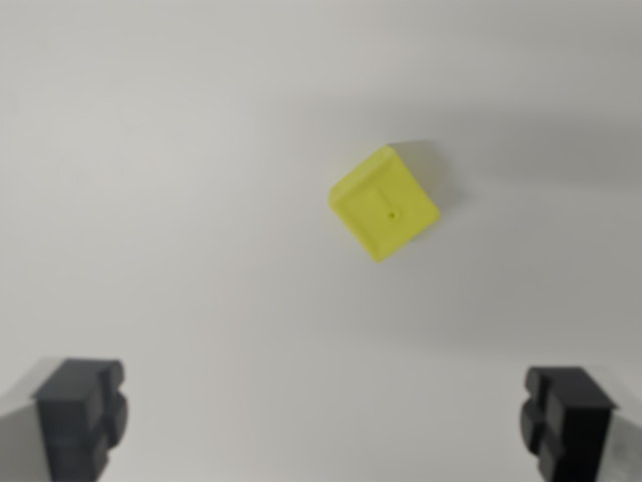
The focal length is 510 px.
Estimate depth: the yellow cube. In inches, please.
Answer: approx. 13.0 inches
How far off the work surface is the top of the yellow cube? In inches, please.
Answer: approx. 2.1 inches
